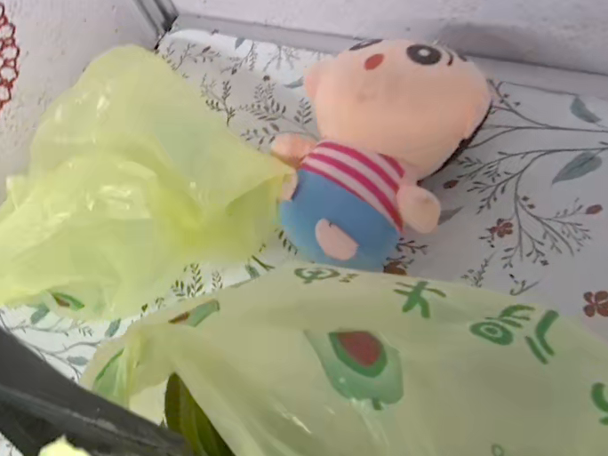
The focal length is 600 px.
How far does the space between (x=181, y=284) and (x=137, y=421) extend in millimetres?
397

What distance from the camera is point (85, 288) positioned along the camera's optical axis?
0.49m

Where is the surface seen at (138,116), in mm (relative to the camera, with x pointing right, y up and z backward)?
(-154, 98, -537)

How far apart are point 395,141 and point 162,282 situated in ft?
0.69

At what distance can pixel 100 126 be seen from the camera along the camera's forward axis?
551 millimetres

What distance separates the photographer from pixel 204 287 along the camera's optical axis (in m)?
0.53

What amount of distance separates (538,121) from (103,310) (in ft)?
1.22

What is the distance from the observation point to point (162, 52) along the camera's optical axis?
0.72 m

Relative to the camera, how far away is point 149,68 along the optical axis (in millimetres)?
586

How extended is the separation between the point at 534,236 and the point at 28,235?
1.209 ft

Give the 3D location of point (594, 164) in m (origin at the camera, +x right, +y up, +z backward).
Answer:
(0.184, 0.041, -0.484)

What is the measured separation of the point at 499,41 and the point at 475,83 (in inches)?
5.13

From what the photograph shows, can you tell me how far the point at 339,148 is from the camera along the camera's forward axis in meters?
0.46

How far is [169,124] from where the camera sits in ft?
1.71

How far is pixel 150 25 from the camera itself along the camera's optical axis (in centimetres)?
77.0

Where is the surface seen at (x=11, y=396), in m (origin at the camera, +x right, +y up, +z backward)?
(-0.076, -0.042, -0.145)

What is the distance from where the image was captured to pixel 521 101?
52.7 centimetres

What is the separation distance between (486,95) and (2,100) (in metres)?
0.50
